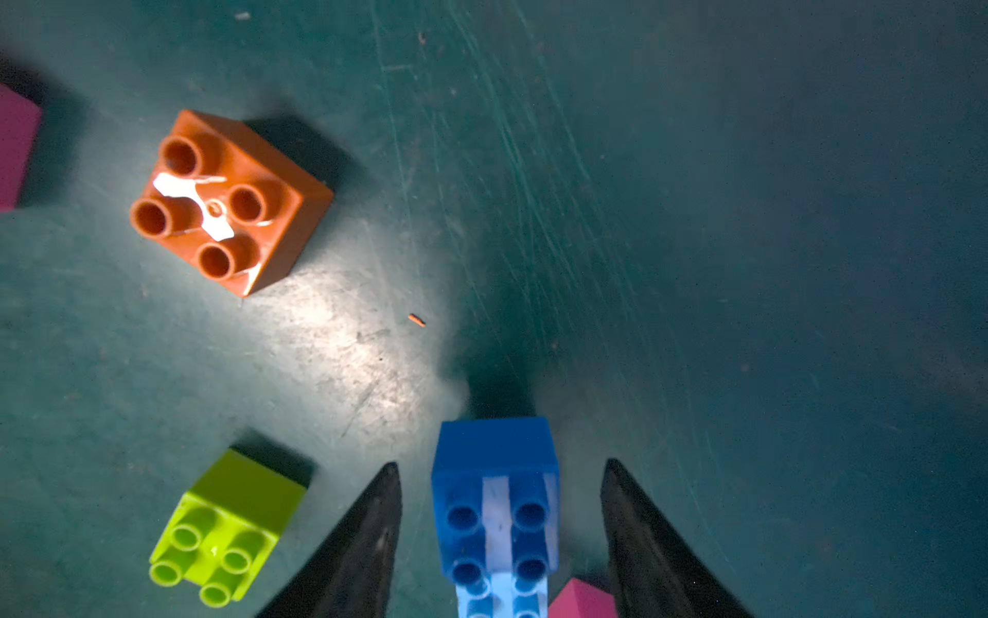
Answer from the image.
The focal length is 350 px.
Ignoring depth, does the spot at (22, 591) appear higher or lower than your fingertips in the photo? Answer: lower
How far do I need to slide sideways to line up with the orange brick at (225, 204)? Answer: left 72 mm
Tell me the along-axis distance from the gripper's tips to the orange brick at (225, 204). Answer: about 26 mm
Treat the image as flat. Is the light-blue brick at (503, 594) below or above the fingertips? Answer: below
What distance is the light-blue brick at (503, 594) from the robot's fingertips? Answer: about 25 mm
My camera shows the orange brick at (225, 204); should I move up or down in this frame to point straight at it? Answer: up
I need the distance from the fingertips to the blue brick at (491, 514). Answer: about 8 mm
